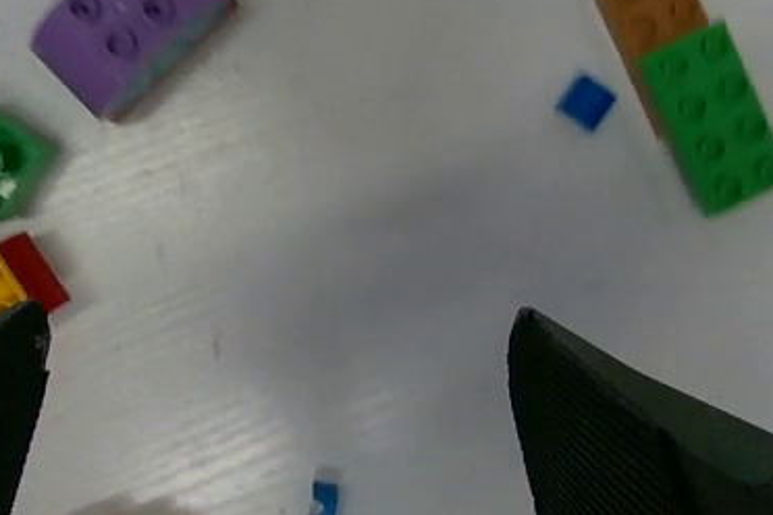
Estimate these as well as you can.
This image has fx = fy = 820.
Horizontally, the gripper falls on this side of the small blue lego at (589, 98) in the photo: left
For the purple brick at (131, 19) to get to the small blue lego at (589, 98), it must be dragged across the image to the right.
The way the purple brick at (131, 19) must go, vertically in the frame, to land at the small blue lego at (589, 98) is down.
